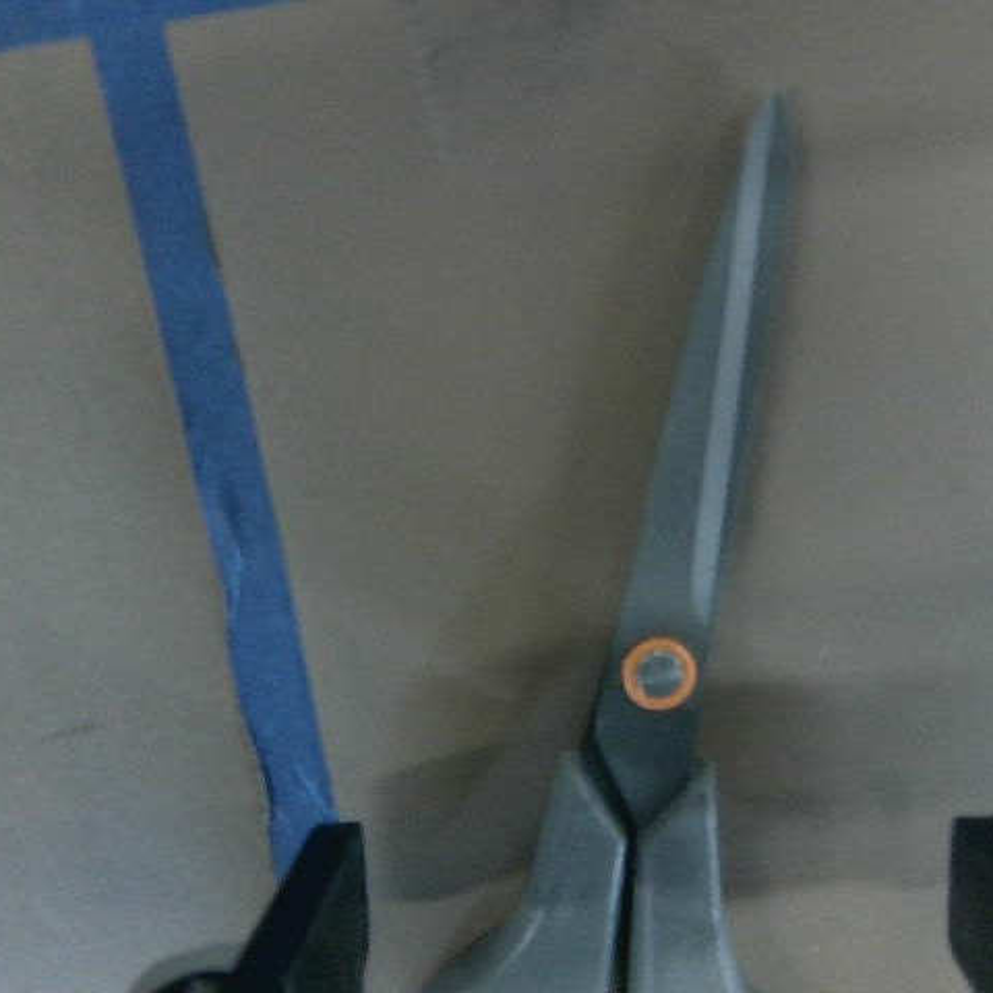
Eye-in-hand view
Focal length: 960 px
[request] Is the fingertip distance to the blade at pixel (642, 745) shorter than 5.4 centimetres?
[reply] yes
